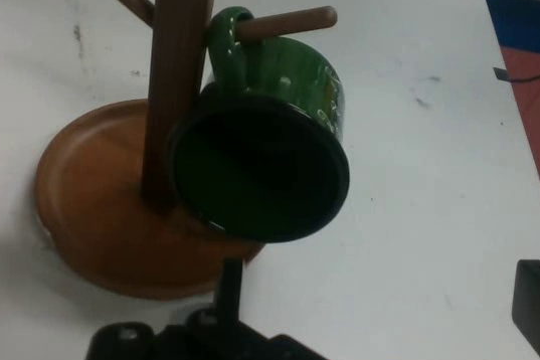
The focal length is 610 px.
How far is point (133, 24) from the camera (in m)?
0.506
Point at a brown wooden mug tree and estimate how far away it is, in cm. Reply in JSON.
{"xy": [111, 213], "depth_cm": 36.1}
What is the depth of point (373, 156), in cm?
46.7
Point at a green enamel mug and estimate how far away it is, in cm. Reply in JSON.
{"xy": [260, 170], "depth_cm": 34.3}
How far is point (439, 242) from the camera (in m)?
0.425
